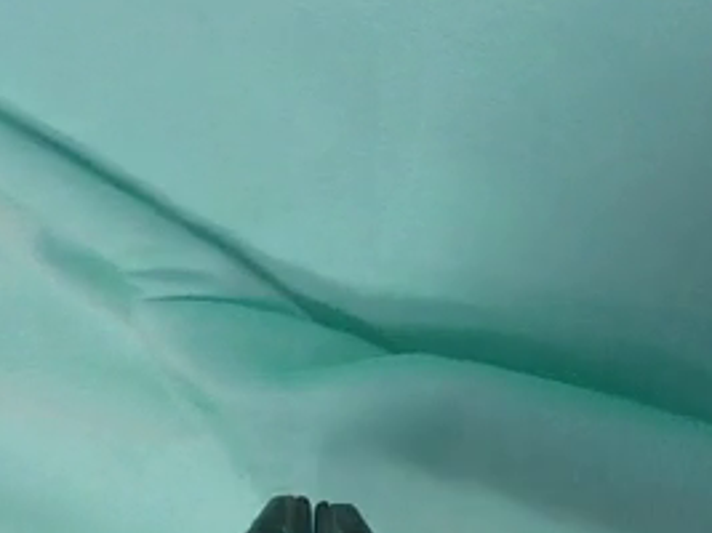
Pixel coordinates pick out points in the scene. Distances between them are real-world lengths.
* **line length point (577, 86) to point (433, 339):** 2 in
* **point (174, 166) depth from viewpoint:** 6 in
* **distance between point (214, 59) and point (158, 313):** 2 in
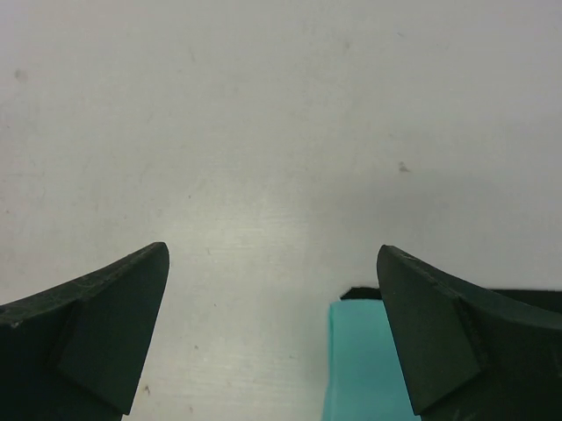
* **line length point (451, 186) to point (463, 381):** 10 in
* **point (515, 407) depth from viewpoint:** 3 in
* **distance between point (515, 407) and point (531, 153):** 12 in
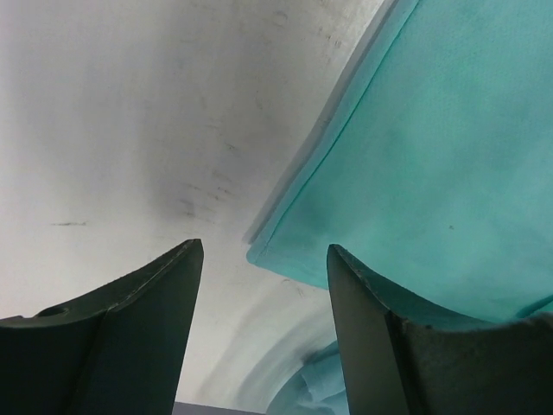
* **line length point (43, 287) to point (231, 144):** 6 in
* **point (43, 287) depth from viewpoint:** 8 in
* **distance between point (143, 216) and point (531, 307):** 10 in
